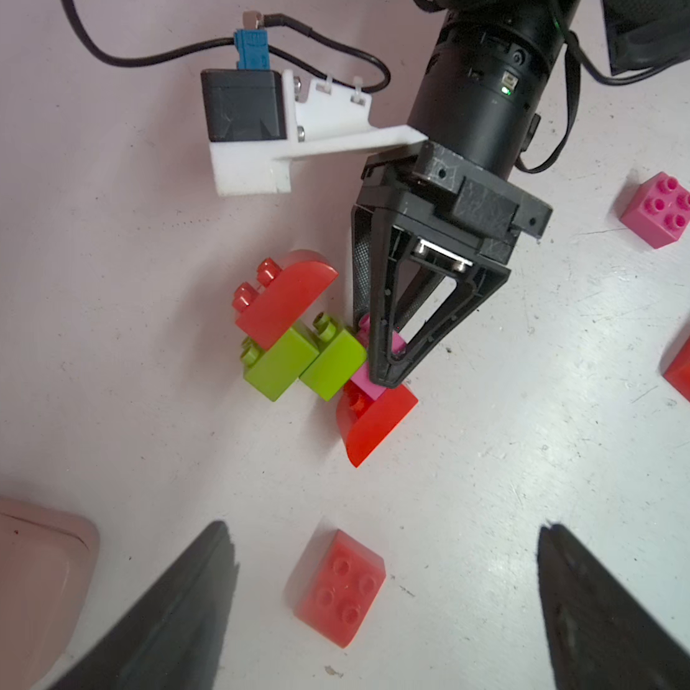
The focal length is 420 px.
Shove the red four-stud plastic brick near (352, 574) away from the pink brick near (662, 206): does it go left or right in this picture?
Left.
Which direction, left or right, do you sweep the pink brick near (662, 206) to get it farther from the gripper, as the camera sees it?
Right.
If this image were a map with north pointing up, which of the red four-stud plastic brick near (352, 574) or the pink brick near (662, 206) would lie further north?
The pink brick.
